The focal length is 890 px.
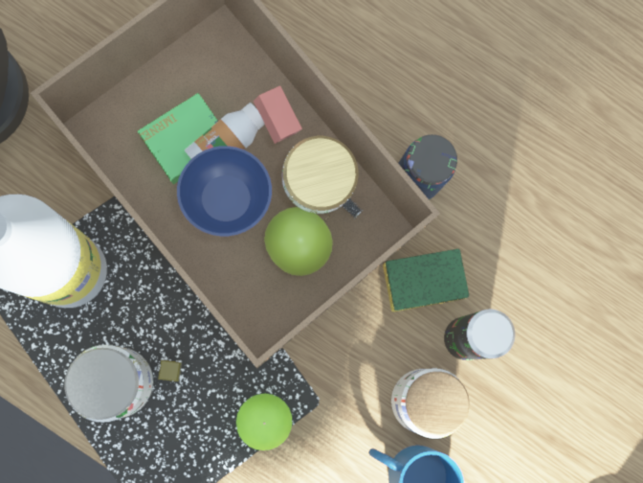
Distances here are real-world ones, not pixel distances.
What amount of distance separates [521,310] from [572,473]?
0.675ft

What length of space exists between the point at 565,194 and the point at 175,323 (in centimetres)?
51.0

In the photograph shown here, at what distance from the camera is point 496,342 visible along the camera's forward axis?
37.18 inches

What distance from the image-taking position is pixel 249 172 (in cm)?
101.7

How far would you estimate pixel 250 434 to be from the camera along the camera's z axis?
3.249 feet

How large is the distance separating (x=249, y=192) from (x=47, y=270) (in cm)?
27.3

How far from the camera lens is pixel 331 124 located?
3.531 feet

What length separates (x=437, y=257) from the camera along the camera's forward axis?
3.481 feet

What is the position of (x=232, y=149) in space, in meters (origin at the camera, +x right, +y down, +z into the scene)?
(-0.100, -0.104, 1.000)

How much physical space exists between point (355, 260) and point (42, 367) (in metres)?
0.39

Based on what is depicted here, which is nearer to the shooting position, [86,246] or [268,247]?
[86,246]

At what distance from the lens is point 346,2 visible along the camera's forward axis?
1.13 metres

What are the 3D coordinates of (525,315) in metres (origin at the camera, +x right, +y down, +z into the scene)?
(0.253, 0.092, 1.087)

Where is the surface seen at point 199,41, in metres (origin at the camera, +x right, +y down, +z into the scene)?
(-0.151, -0.247, 1.105)

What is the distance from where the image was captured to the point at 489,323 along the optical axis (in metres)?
0.95

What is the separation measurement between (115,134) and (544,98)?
541 millimetres

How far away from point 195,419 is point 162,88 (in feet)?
1.31

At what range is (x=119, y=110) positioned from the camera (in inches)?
42.74

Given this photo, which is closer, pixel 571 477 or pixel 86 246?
pixel 86 246

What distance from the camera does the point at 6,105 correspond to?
1.05 m
